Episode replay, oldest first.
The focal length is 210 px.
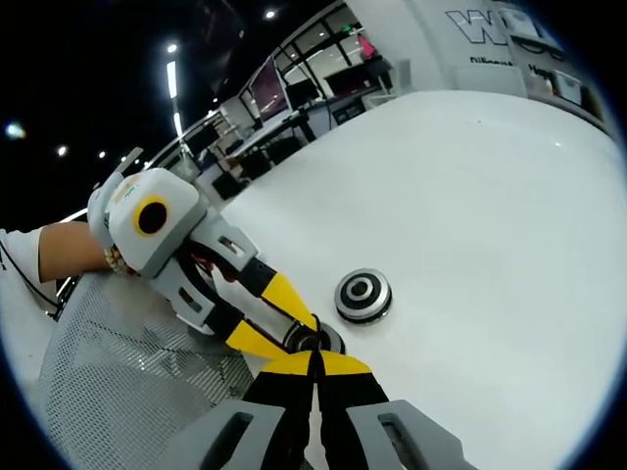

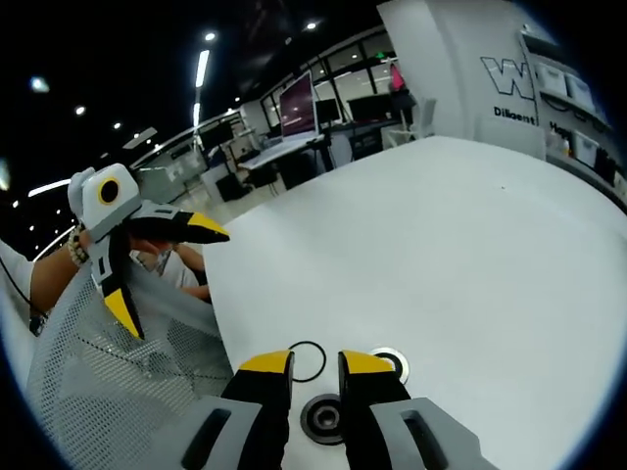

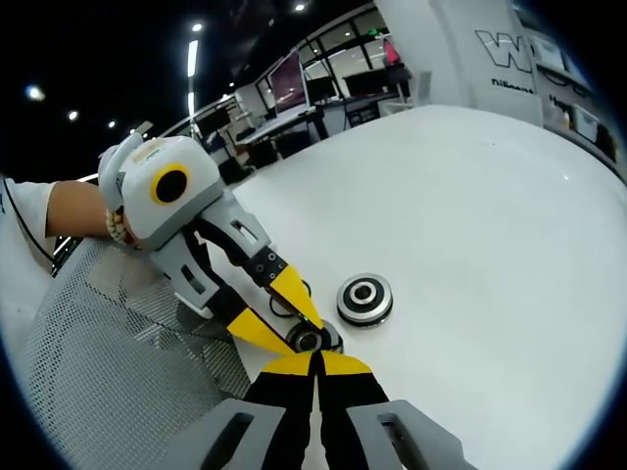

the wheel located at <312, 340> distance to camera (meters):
0.137
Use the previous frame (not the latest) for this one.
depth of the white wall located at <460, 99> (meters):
1.202
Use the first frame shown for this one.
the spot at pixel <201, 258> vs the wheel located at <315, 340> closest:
wheel located at <315, 340>
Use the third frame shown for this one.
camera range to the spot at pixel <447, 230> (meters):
0.190
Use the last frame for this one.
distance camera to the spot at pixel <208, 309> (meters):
0.123
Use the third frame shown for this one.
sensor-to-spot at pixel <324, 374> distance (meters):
0.078
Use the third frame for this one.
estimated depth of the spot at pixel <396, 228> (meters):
0.218
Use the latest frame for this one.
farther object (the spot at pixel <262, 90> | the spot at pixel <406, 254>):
spot at pixel <262, 90>
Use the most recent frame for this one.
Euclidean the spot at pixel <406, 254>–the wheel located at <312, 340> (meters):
0.120
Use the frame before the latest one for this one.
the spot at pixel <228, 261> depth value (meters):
0.359
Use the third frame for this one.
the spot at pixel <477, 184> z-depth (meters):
0.224
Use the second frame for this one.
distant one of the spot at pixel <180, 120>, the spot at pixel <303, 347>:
spot at pixel <180, 120>
